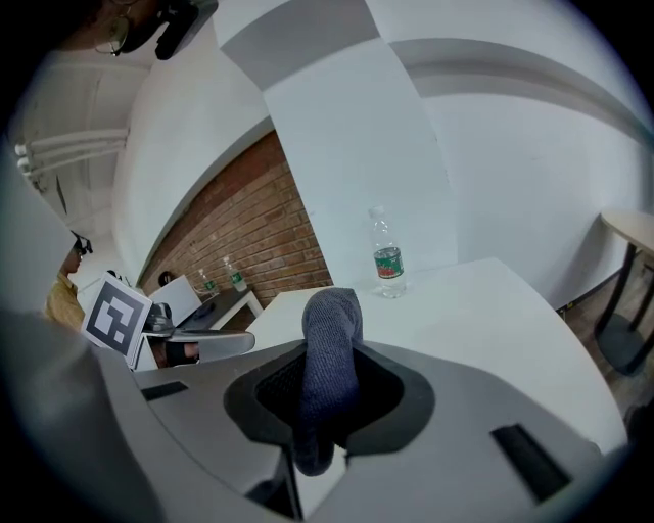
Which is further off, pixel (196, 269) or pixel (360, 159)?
Pixel (196, 269)

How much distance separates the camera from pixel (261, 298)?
Approx. 93.8 centimetres

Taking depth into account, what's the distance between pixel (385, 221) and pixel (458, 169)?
Approx. 25.5 centimetres

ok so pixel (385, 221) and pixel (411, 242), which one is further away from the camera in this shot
Pixel (411, 242)

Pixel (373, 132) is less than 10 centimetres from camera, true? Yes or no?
No

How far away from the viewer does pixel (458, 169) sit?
Approx. 29.0 centimetres

